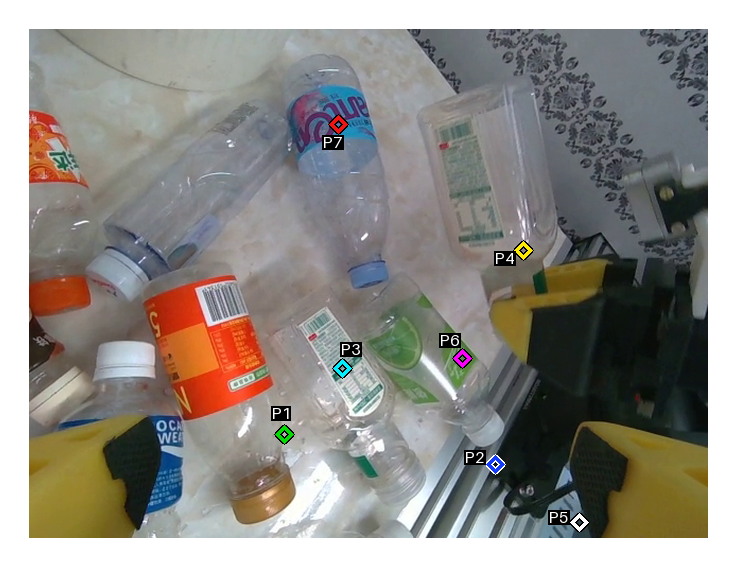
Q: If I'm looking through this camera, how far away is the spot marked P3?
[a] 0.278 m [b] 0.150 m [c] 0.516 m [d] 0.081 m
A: [a] 0.278 m
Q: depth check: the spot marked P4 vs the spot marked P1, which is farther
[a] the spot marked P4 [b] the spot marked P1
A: [b] the spot marked P1
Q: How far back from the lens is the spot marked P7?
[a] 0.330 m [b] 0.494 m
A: [a] 0.330 m
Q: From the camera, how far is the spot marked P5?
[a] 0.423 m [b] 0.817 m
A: [a] 0.423 m
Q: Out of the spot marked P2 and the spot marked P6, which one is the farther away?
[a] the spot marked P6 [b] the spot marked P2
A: [b] the spot marked P2
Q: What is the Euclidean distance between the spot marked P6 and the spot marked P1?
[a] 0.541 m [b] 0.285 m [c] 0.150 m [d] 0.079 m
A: [c] 0.150 m
